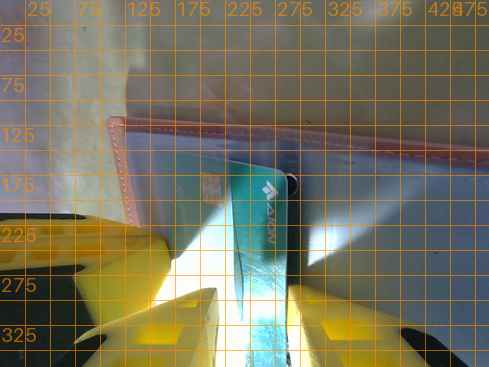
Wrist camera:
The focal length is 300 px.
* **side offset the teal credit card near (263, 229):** Right: 0.003 m
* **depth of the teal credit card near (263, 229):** 0.086 m
